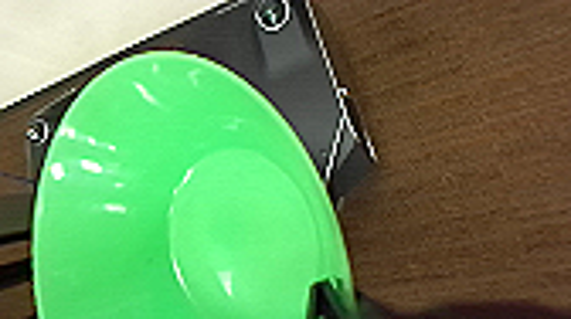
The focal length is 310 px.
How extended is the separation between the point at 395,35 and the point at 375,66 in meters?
0.079

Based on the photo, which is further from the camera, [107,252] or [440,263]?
[440,263]

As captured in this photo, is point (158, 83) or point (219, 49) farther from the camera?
point (219, 49)

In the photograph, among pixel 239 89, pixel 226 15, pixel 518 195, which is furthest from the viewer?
pixel 518 195

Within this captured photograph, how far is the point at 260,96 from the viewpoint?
0.137 m

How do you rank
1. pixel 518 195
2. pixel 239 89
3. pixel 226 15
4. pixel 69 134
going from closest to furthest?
pixel 239 89 < pixel 69 134 < pixel 226 15 < pixel 518 195

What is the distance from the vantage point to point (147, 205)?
0.188m

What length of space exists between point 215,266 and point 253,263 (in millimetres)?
25

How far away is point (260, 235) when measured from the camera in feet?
0.550

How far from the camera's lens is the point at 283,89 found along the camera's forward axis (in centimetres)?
47.6

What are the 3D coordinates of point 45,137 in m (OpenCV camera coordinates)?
(-0.485, -0.045, 0.623)

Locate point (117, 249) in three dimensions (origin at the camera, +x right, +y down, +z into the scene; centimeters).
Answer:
(-9.8, 5.3, 18.0)

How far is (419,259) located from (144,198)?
25.65 inches

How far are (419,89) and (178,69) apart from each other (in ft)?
2.017

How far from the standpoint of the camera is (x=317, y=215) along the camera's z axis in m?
0.134

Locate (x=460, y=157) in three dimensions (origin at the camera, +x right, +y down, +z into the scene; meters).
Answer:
(0.363, -0.003, 0.633)

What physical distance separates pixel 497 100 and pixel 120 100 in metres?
0.706

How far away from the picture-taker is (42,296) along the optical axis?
168 mm

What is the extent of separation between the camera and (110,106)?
0.174 m

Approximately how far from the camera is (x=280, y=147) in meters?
0.149

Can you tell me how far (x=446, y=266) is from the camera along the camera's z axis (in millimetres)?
660

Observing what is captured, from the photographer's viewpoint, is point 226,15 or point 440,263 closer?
point 226,15

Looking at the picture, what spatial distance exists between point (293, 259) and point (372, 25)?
0.666 metres
